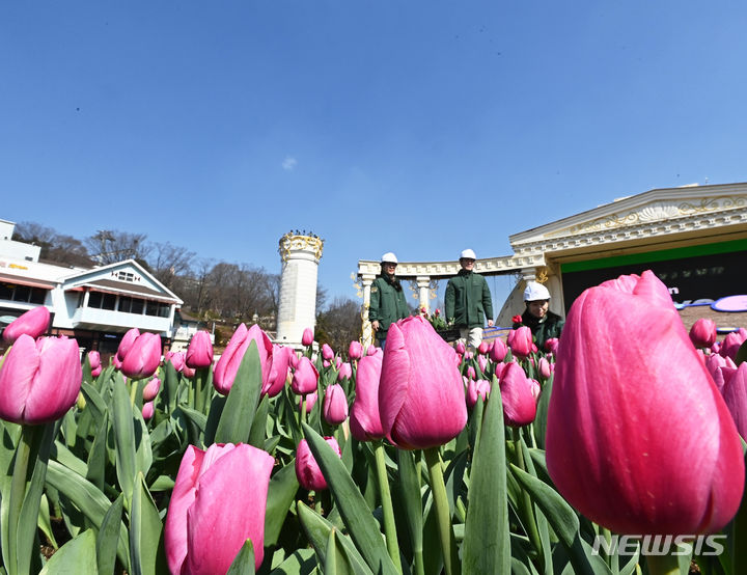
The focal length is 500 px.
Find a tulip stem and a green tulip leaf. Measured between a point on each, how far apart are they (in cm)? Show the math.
Tulip stem: at (526, 498), depth ~ 50.0 cm
Green tulip leaf: at (125, 440), depth ~ 54.2 cm
Gap across the image ~ 42.5 cm
Depth gap = 54.2 - 50.0 = 4.2 cm
Straight-line distance = sqrt(gap across the image**2 + depth gap**2) = sqrt(42.5**2 + 4.2**2) = 42.7 cm
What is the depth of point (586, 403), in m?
0.318
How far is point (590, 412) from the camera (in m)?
0.317
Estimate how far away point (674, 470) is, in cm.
30.8
